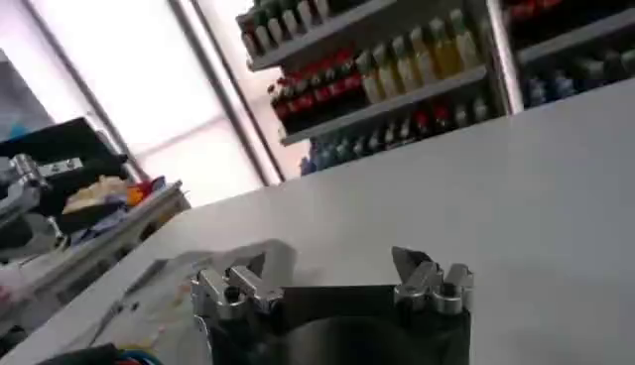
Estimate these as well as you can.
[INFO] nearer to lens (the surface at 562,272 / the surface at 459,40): surface at 562,272
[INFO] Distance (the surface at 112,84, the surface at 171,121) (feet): 1.8
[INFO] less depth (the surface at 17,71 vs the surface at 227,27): surface at 227,27
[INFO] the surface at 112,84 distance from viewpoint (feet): 8.4
